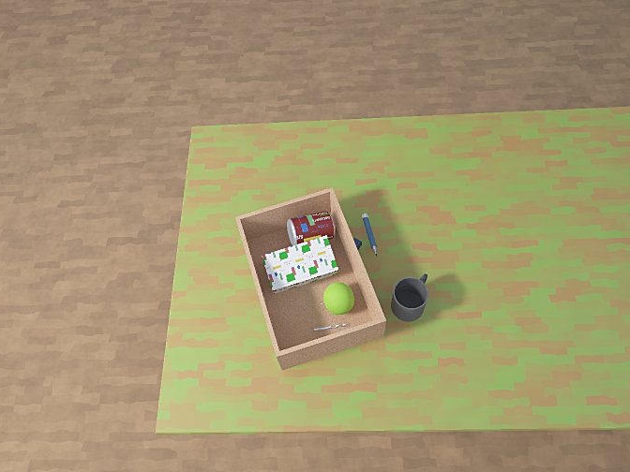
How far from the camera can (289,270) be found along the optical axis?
4.522ft

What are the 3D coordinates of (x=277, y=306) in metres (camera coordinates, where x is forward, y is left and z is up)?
(1.412, 0.094, -0.180)

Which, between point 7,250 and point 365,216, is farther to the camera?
point 7,250

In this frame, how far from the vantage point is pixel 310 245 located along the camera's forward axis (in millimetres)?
1394

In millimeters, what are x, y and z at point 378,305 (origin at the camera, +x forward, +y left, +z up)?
(1275, -145, -160)

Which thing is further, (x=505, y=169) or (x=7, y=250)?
(x=7, y=250)

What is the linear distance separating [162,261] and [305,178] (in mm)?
923

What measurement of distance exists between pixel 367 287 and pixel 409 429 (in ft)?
1.09

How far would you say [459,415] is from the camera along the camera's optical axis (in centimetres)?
126.9

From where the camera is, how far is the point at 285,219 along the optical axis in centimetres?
147.5

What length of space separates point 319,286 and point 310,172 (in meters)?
0.35

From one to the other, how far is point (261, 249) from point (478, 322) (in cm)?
58.6

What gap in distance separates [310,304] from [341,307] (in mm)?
105

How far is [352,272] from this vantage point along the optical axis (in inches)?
56.87

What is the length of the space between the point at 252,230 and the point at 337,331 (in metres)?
0.35

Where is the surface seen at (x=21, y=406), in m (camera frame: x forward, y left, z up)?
(2.004, 1.068, -0.622)

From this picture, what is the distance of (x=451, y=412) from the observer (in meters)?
1.27

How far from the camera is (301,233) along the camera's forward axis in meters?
1.39

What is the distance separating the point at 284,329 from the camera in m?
1.38

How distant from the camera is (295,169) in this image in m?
1.61
